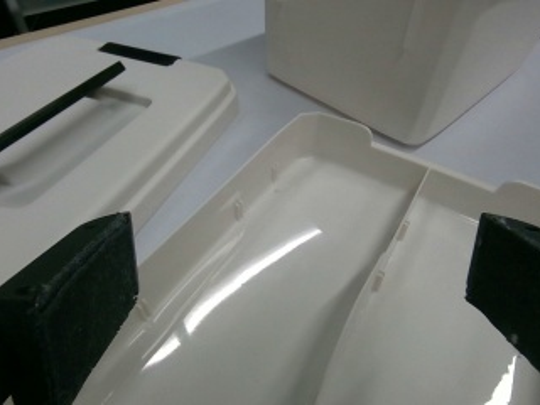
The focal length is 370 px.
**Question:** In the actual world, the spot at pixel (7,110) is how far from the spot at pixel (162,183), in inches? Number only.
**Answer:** 4.7

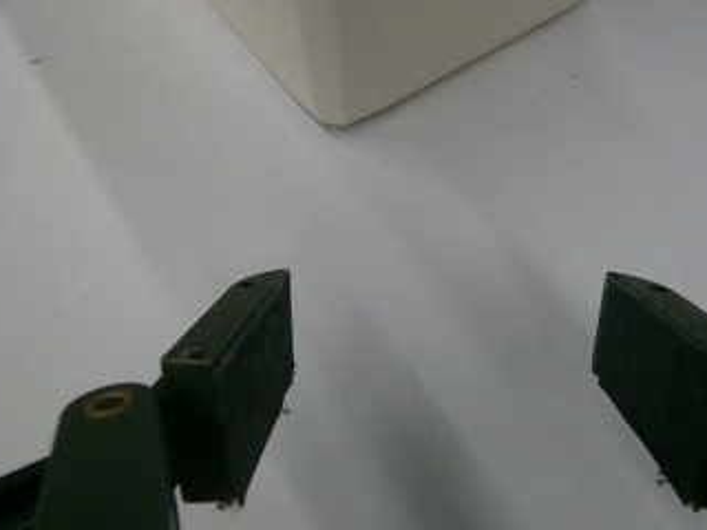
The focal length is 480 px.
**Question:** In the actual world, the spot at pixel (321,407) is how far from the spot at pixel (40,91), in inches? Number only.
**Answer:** 6.9

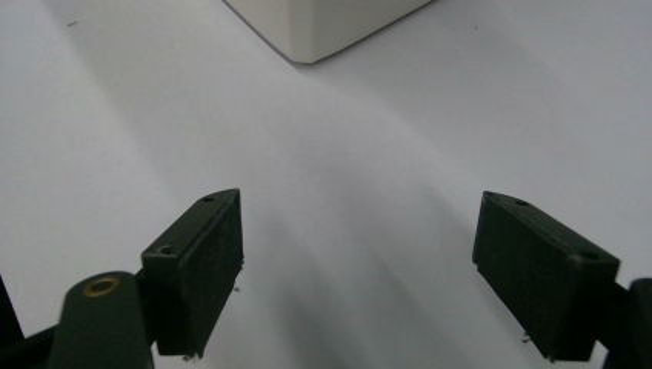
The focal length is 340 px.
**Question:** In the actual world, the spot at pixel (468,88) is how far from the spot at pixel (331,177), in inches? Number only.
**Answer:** 3.7

